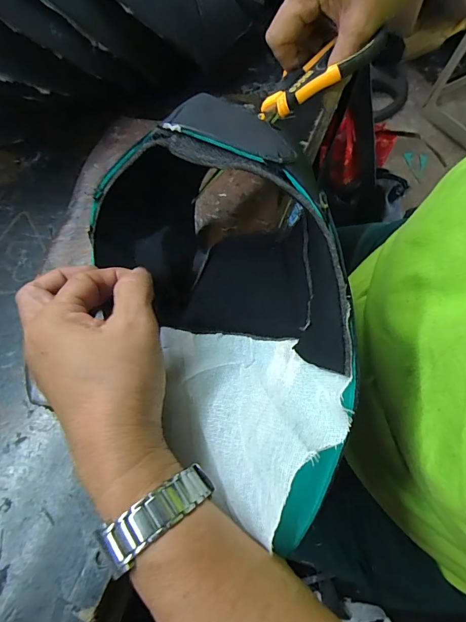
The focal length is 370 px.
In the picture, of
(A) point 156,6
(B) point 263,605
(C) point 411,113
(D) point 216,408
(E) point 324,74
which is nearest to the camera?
(B) point 263,605

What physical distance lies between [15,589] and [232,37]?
487 mm

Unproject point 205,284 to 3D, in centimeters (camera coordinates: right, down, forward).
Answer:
(-1.9, -1.8, 25.7)

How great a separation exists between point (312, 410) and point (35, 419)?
0.186m

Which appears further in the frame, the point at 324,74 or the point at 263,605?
the point at 324,74

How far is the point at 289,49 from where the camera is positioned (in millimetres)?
286

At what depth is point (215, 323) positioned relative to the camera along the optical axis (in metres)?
0.248

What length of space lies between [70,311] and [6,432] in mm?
114

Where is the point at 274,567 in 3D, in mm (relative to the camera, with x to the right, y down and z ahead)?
(19, 115, 166)

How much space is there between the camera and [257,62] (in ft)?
1.393

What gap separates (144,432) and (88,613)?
118 mm

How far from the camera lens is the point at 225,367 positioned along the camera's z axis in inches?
9.00

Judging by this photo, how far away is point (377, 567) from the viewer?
12.15 inches

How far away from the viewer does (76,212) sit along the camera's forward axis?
30.6cm

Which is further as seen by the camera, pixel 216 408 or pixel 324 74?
pixel 324 74

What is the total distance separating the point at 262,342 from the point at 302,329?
33 millimetres

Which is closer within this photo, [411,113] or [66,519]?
[66,519]

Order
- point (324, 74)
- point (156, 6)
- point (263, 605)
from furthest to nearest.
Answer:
1. point (156, 6)
2. point (324, 74)
3. point (263, 605)

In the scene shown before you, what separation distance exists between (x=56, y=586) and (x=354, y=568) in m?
0.241

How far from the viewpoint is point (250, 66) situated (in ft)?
1.362

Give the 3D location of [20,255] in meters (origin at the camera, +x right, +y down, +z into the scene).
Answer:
(-0.179, -0.046, 0.312)

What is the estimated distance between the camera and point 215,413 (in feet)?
0.676

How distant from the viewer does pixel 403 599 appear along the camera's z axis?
1.061ft
